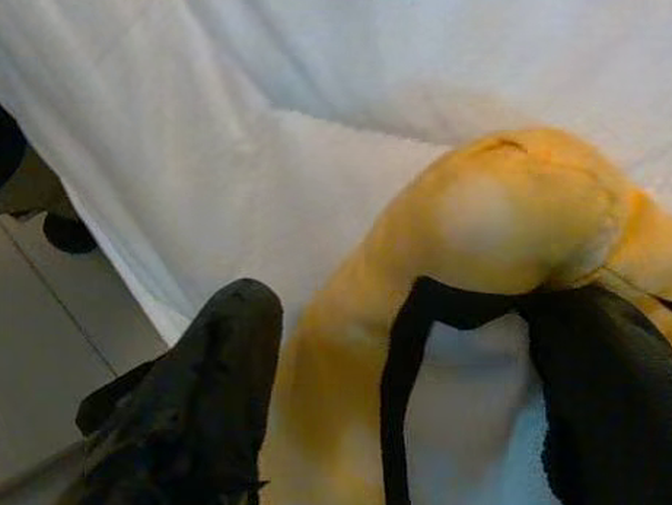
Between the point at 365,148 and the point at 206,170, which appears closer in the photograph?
the point at 365,148

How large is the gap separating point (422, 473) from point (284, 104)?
7.5 cm

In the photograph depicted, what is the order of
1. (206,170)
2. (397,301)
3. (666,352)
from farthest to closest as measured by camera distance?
1. (206,170)
2. (397,301)
3. (666,352)

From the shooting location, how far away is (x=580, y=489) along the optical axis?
0.075 m

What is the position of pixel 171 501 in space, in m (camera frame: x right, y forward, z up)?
(-0.017, 0.061, -0.026)

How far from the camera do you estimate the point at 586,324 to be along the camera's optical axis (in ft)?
0.263

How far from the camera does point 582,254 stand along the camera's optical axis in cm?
8.3

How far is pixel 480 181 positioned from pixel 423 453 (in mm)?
51

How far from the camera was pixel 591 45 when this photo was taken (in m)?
0.086

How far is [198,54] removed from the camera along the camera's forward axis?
0.124 m

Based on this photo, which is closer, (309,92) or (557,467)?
(557,467)

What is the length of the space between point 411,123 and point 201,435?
0.190 ft

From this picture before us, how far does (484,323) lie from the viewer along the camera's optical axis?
93mm

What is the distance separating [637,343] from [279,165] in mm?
73

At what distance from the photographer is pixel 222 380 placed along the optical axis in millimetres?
74

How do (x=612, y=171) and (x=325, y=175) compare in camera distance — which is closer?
(x=612, y=171)

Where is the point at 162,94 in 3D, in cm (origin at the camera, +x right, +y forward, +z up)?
(-3.9, 13.1, 3.5)

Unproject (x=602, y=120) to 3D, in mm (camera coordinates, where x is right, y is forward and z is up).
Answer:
(40, 86, 20)

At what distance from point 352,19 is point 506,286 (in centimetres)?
5.2

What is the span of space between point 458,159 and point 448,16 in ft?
0.078

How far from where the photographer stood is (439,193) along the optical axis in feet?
0.290

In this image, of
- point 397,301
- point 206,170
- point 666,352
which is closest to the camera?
point 666,352

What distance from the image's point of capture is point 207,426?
6.9 centimetres
